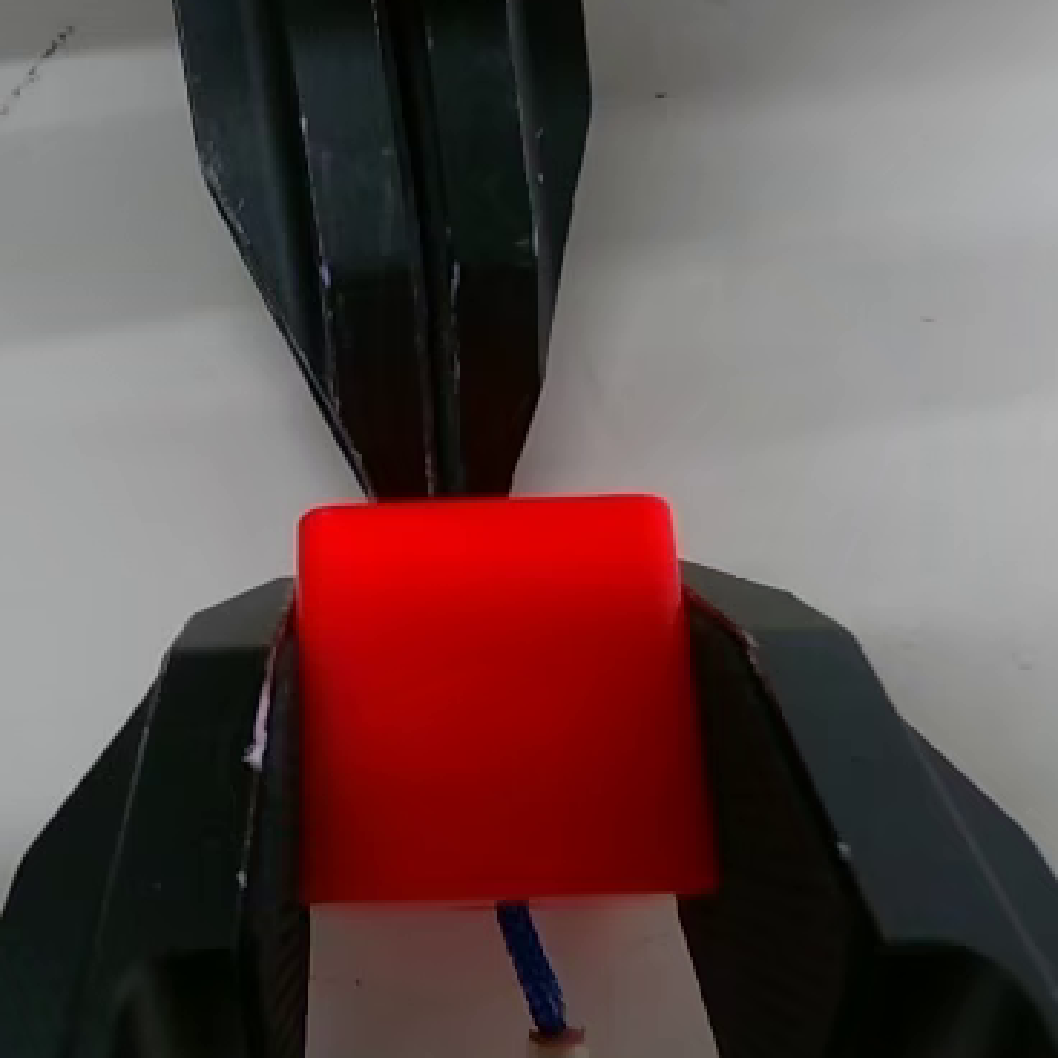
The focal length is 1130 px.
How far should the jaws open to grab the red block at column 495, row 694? Just about 0.028 m.
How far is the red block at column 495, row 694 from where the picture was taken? Around 0.080 m.
